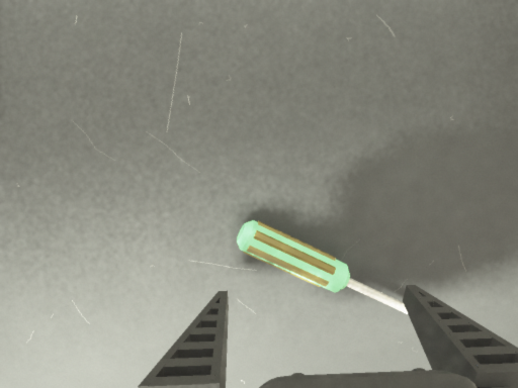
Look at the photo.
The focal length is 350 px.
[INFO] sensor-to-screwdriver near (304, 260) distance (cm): 16
